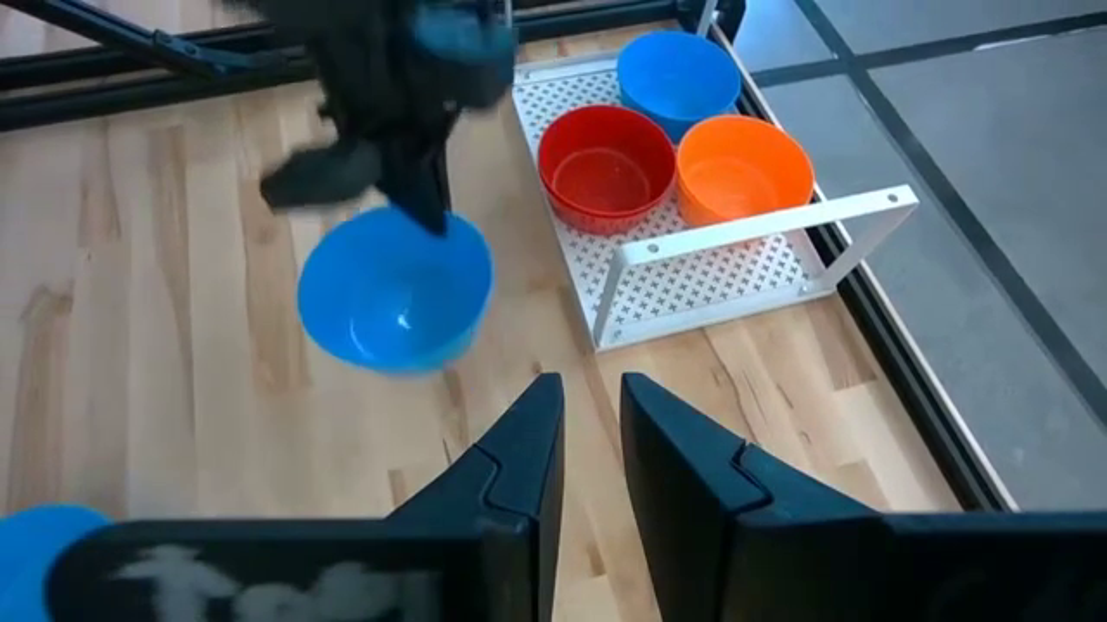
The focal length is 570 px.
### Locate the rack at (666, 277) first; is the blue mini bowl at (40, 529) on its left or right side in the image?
Left.

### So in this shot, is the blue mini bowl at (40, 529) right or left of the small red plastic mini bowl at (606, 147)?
Left.

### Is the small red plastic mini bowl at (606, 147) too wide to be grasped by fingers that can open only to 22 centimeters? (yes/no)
No.

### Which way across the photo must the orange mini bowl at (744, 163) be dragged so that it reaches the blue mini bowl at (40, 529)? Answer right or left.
Left.

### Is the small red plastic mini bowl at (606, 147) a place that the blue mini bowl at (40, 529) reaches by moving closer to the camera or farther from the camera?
Farther.

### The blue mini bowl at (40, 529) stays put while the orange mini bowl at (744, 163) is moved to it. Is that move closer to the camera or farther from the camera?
Closer.

